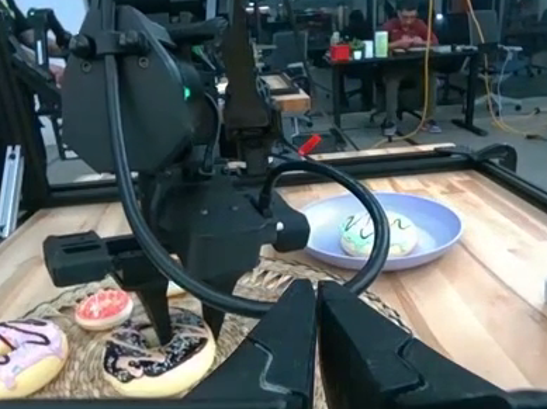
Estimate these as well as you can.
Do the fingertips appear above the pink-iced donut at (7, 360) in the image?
Yes.
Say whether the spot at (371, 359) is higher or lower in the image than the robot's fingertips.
The spot at (371, 359) is lower in the image.
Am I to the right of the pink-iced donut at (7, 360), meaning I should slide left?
yes
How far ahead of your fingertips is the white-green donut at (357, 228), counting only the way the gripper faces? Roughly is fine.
Roughly 37 centimeters ahead of the tips.
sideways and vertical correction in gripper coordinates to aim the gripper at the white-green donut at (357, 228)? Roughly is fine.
You'd move 7 centimeters right and 12 centimeters down.
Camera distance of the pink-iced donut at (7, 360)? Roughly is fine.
Looks like 33 centimeters.
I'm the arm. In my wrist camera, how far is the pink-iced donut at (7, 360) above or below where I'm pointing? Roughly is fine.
I'd say 15 centimeters down.
